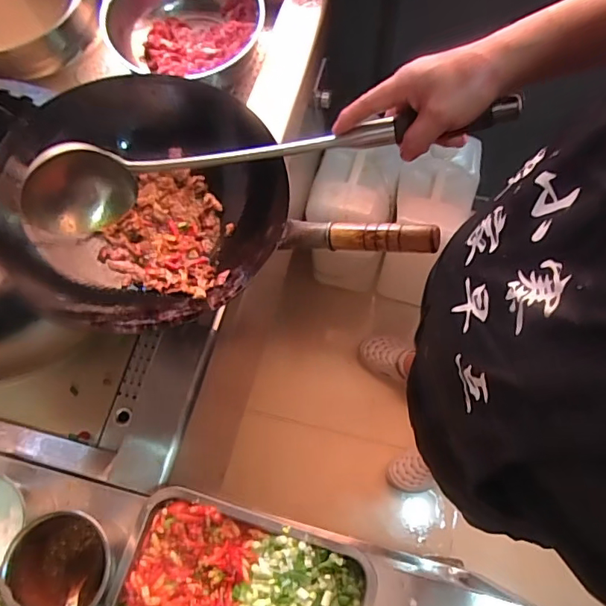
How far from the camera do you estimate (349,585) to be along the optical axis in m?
0.533

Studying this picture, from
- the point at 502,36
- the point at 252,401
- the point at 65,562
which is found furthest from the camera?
the point at 252,401

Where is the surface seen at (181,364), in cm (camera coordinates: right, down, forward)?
(-18.3, 9.5, 74.1)

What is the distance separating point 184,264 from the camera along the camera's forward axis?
2.363 feet

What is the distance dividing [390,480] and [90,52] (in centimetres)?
124.7

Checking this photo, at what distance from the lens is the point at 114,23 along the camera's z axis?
0.953 meters

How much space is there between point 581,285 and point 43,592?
2.117 ft

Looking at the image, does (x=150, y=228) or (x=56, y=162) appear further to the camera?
(x=150, y=228)

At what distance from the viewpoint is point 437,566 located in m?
1.076

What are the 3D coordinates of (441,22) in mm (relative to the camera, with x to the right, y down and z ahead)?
(274, -548, 986)

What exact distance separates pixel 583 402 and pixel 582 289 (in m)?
0.057

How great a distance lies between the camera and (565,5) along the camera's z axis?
40.8 cm

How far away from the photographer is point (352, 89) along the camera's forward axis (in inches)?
43.73

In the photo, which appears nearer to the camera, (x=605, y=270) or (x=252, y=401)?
(x=605, y=270)

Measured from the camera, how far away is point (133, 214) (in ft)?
2.437

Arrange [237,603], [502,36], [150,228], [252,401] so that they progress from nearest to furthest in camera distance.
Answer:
[502,36], [237,603], [150,228], [252,401]

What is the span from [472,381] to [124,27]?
38.88 inches

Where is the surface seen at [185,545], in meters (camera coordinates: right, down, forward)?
(-0.139, 0.288, 0.565)

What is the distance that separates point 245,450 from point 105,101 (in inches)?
37.02

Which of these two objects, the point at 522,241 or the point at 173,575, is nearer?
the point at 522,241

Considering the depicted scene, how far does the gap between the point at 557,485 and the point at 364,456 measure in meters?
1.179

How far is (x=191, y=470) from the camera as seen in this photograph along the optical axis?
128.9cm

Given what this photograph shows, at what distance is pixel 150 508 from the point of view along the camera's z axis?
1.887ft
